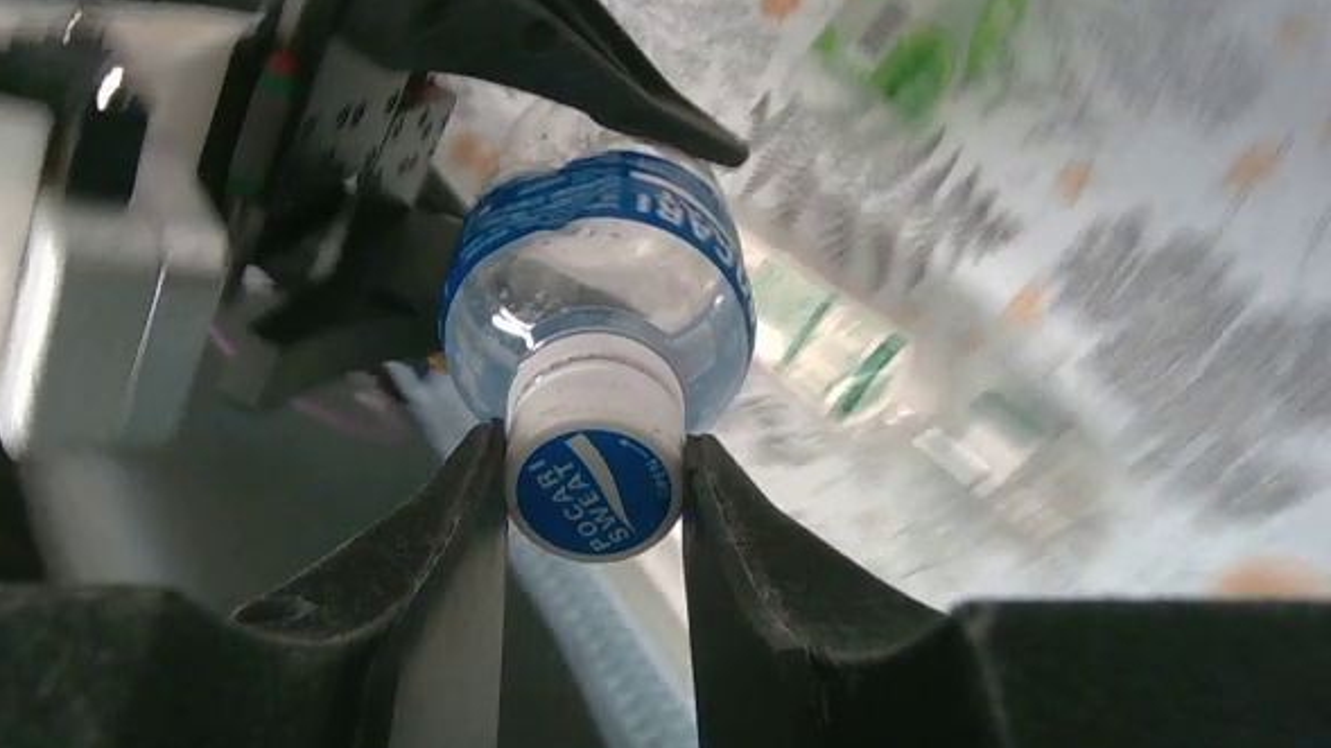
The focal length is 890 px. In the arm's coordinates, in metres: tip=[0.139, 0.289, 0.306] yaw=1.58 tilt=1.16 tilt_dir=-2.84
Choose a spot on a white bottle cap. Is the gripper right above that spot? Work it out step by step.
White bottle cap: pixel (595, 401)
Spot straight below the gripper: (601, 449)
Gap right in the image ≈ 0.009 m
Gap up in the image ≈ 0.006 m
Image right, in the arm's axes = (cos(yaw), sin(yaw)) = (cos(1.58), sin(1.58)) = (-0.009, 1.000)
Image up, in the arm's axes = (-sin(yaw), cos(yaw)) = (-1.000, -0.009)
Move = gap right × image right + gap up × image up = 0.009 × (-0.009, 1.000) + 0.006 × (-1.000, -0.009) = (-0.006, 0.009) m
New position = tip + move = (0.139, 0.289) + (-0.006, 0.009) = (0.133, 0.298) m
Length of the move = √((-0.006)² + 0.009²) = 0.011 m
Lined up (within 0.02 m)? 0.011 < 0.02, so yes
